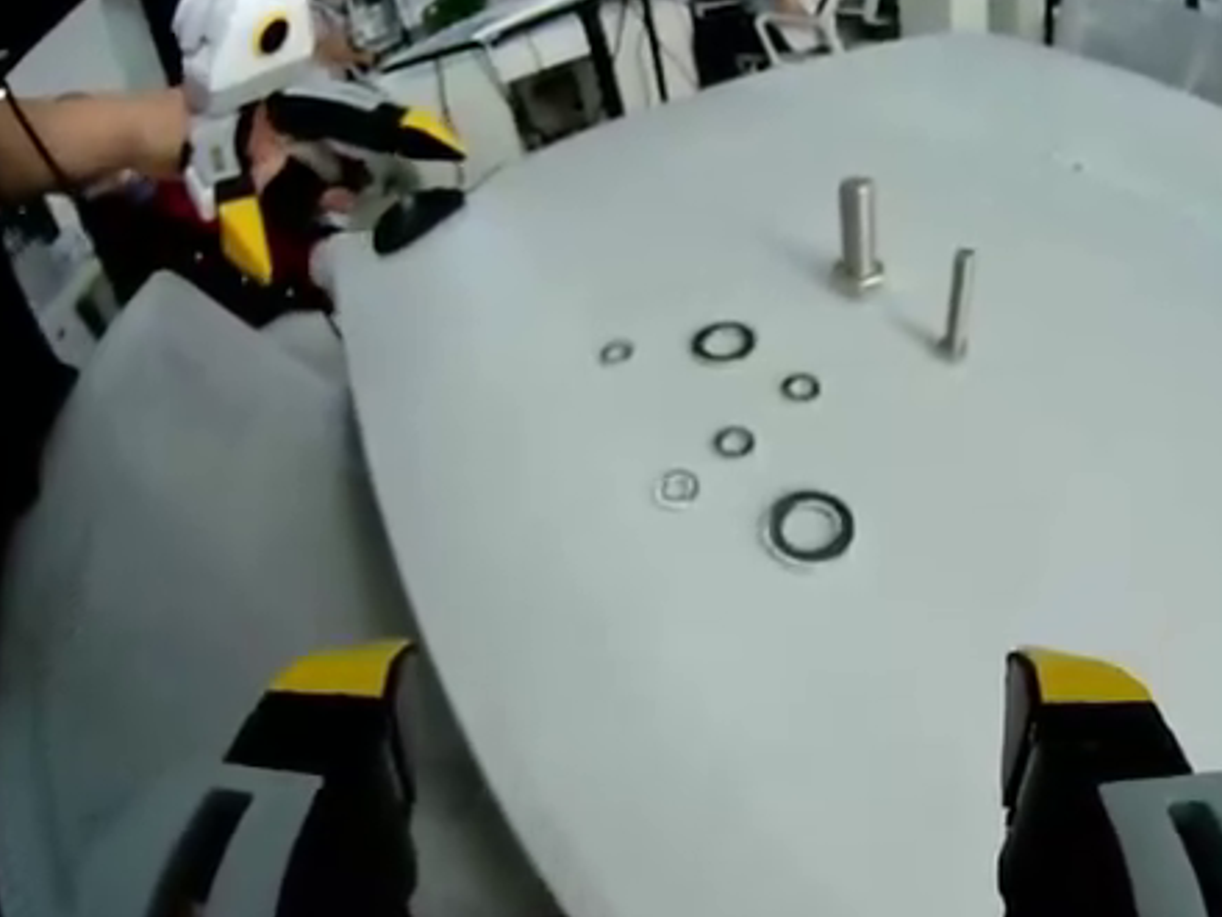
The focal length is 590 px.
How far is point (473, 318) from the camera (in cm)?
38.5
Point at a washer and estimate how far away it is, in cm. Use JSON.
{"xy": [790, 501], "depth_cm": 23.4}
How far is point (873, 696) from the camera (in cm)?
17.1
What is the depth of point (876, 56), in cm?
74.0
